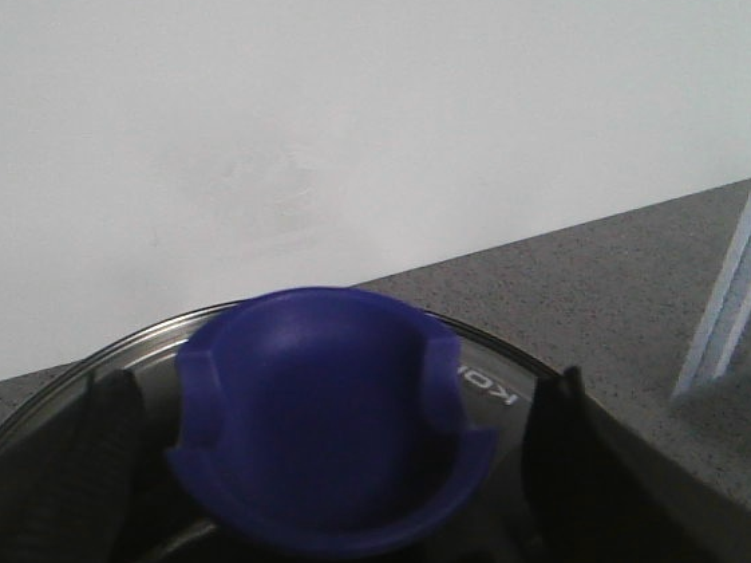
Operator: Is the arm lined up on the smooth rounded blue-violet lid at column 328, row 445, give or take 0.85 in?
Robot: Yes
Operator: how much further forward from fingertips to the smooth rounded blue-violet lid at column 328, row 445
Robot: About 0.005 m along the axis.
